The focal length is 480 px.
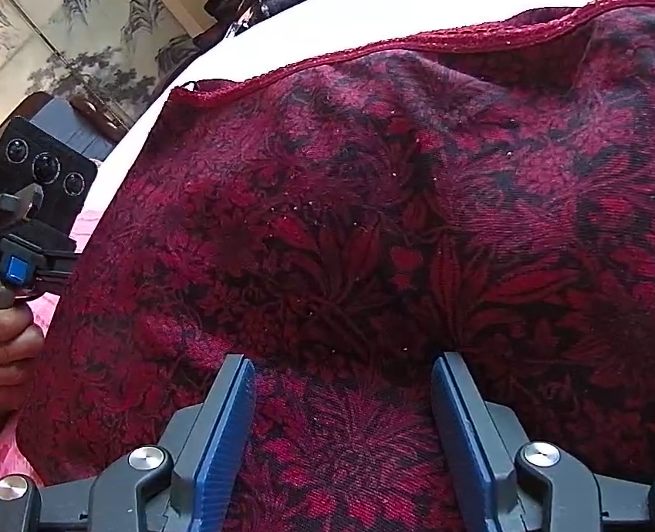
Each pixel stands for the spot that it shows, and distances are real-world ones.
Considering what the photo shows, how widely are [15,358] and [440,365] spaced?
0.247 m

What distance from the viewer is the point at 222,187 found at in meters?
0.165

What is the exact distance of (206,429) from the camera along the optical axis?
0.090 meters

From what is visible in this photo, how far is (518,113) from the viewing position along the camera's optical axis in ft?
0.396

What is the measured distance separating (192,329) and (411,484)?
8.9 cm

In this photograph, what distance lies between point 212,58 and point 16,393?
0.556m

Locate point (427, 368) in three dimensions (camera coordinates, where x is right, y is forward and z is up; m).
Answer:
(0.026, 0.121, -0.027)

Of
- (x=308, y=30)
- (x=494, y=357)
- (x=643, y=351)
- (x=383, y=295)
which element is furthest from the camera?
(x=308, y=30)

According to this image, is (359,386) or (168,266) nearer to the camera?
(359,386)

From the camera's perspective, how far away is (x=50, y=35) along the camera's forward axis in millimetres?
1520

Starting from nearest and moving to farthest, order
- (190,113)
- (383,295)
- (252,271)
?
1. (383,295)
2. (252,271)
3. (190,113)

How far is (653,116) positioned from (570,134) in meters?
0.023

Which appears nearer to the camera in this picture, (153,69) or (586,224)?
(586,224)

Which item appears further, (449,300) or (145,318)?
(145,318)

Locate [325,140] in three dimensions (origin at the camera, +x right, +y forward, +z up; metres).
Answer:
(-0.001, 0.148, 0.039)

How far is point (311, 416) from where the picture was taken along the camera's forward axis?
127 millimetres

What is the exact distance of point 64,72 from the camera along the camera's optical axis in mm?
1608

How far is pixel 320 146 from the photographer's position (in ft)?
0.483

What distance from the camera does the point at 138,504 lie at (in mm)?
67

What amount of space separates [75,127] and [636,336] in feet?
5.475

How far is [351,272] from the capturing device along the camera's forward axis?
132mm

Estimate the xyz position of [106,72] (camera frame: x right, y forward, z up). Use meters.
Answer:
(-0.921, 1.705, 0.783)

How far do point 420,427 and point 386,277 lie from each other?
40 mm
